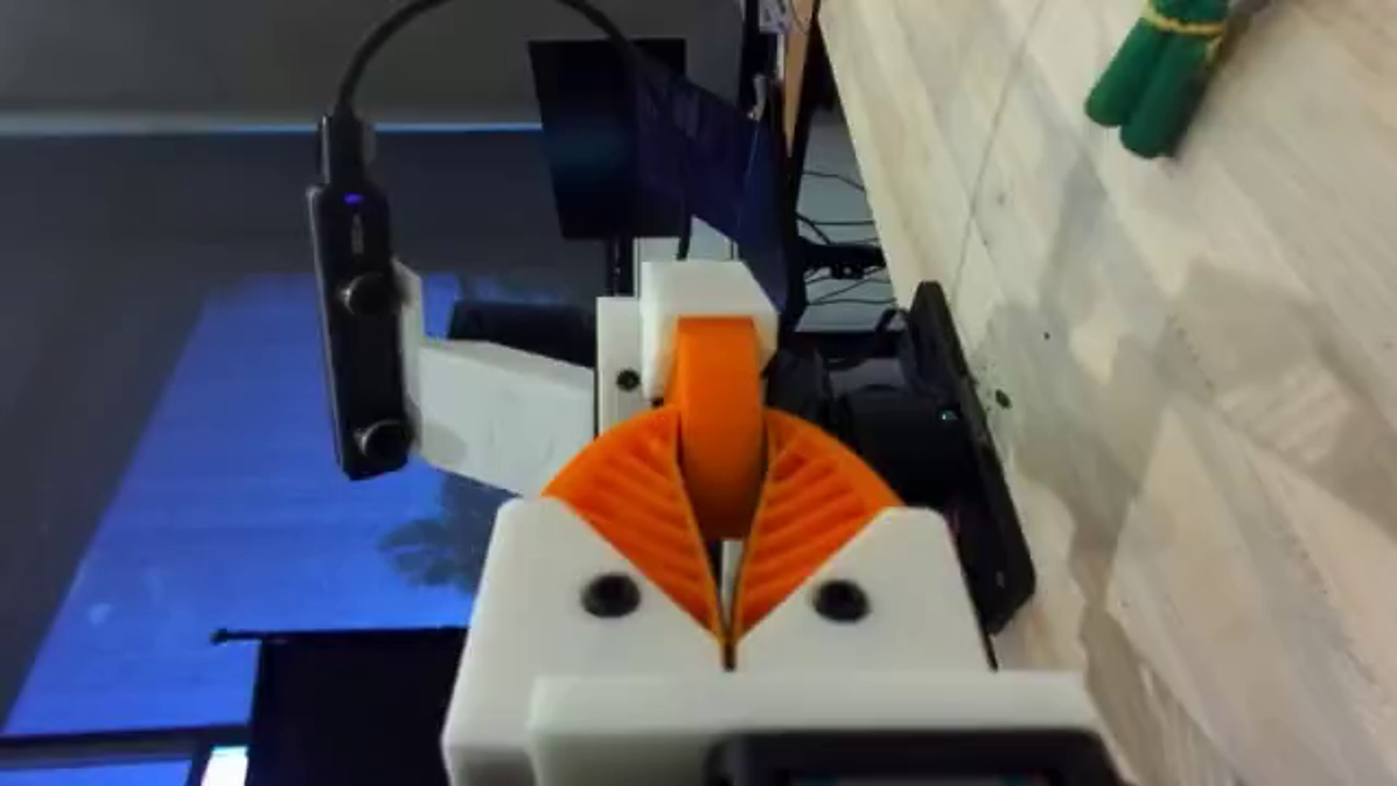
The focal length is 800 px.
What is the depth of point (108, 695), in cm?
214.8
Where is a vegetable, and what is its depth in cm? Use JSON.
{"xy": [1157, 77], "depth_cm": 25.0}
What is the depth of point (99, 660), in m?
2.183
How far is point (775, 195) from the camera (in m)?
0.933
